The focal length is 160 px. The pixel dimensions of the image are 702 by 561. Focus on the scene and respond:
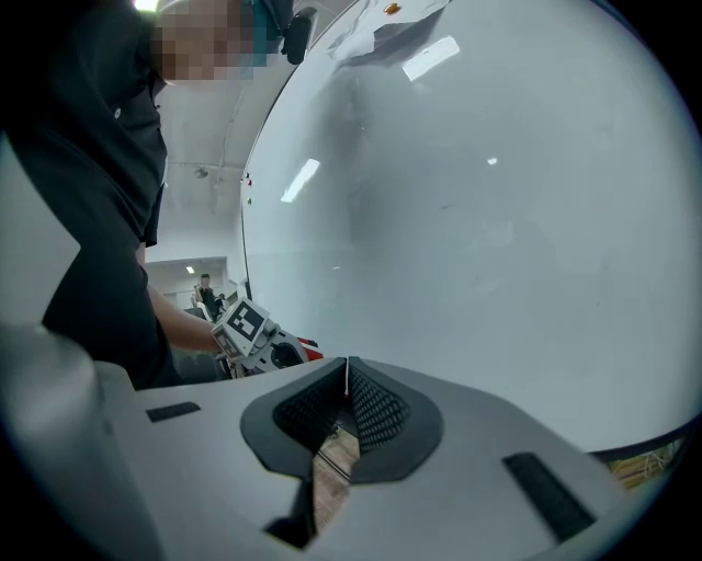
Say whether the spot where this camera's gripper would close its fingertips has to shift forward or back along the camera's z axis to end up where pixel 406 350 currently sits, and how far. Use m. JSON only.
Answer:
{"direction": "forward", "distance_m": 0.064}

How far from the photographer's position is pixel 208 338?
0.240 meters

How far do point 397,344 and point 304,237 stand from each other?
0.777 feet

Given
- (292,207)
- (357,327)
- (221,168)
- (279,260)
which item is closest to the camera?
(357,327)

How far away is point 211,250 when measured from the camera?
2.673 meters

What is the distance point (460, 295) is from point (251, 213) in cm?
72.0

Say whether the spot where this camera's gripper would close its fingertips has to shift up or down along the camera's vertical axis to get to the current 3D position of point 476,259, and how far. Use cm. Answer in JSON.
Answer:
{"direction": "up", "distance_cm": 6.9}

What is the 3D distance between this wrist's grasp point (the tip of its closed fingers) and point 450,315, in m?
0.101

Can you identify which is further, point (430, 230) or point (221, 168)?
point (221, 168)

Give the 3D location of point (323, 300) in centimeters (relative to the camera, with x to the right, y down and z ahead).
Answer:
(-4.8, 3.5, 27.5)

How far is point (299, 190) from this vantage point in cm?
28.9

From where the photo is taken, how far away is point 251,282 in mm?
679

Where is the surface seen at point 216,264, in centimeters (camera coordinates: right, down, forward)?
(-302.5, -34.0, 312.7)

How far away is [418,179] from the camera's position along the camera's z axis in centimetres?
13.5

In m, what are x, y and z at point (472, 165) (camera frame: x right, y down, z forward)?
(0.097, -0.091, 0.100)

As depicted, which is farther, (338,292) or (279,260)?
(279,260)

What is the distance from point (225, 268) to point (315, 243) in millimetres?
4000

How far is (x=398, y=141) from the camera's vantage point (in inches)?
5.50

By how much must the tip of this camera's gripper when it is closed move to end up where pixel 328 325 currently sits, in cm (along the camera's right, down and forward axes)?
(-3.2, 2.6, 16.8)

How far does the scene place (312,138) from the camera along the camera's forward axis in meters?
0.243

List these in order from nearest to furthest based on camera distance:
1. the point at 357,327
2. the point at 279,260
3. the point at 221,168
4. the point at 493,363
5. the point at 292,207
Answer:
1. the point at 493,363
2. the point at 357,327
3. the point at 292,207
4. the point at 279,260
5. the point at 221,168

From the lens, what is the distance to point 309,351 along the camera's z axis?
0.325m

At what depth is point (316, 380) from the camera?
0.076 metres

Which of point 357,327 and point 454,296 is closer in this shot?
point 454,296

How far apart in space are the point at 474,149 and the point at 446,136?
0.093 feet

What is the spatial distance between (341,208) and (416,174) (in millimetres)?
108

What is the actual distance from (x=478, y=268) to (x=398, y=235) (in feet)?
0.264
